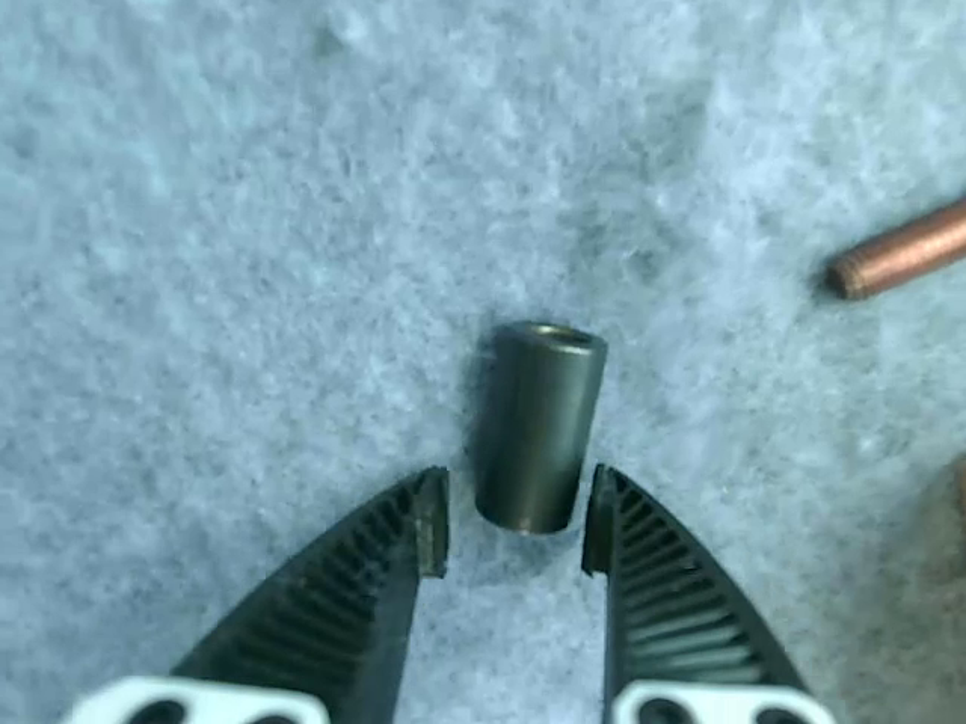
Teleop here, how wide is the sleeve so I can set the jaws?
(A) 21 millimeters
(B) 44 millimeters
(A) 21 millimeters
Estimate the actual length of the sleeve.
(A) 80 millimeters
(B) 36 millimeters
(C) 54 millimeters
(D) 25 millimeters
(B) 36 millimeters
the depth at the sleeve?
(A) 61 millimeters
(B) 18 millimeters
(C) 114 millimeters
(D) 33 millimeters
(C) 114 millimeters
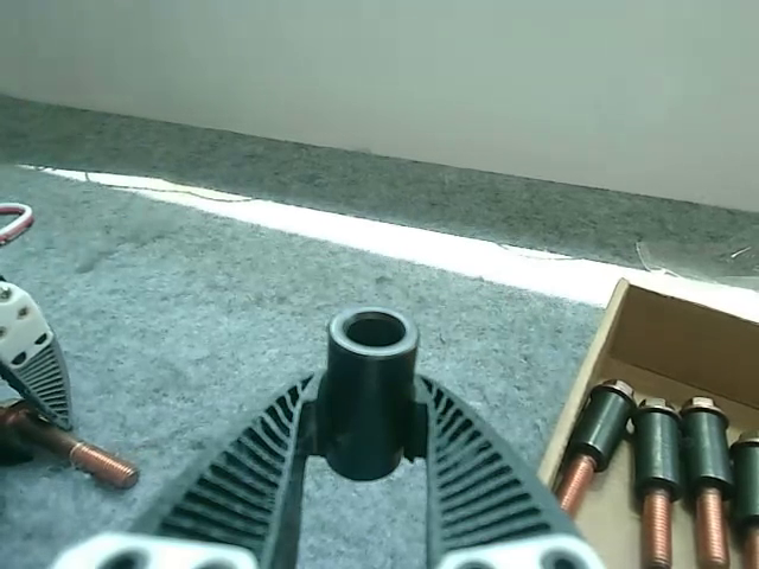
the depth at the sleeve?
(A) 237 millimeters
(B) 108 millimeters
(B) 108 millimeters
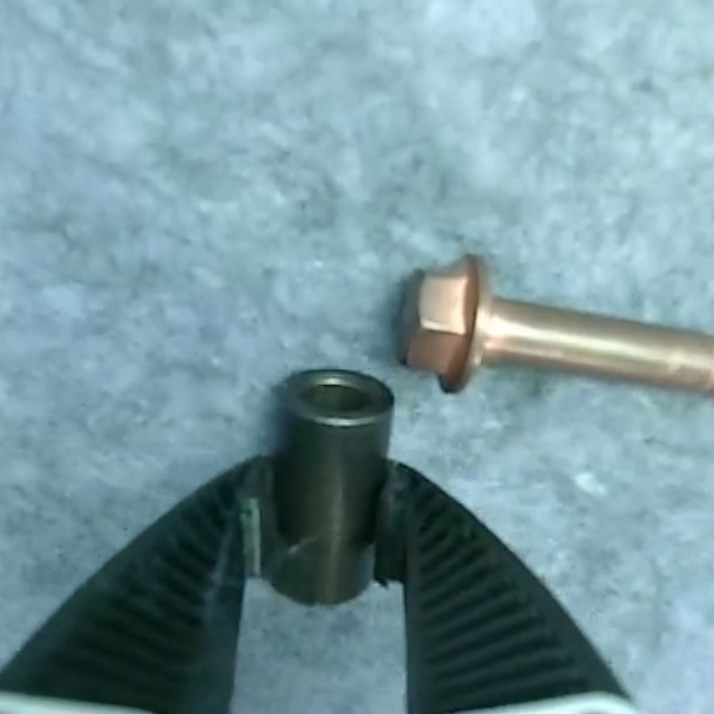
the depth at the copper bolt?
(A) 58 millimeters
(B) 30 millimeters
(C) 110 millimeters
(C) 110 millimeters
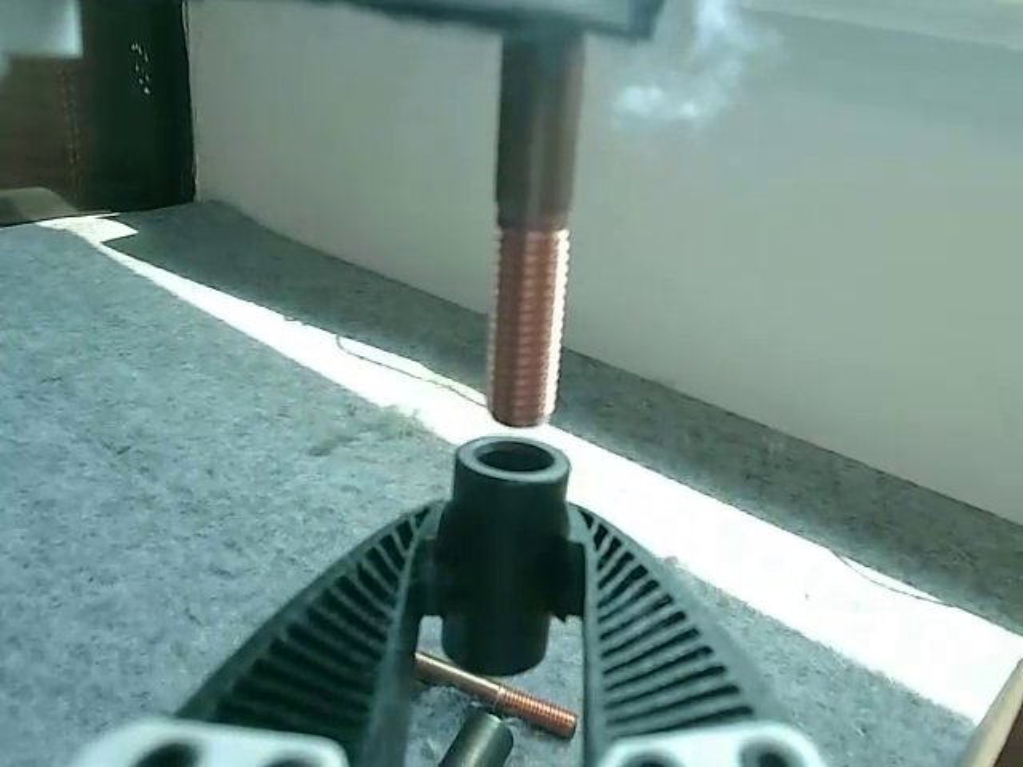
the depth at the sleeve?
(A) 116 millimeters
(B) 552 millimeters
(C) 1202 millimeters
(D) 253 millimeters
(A) 116 millimeters
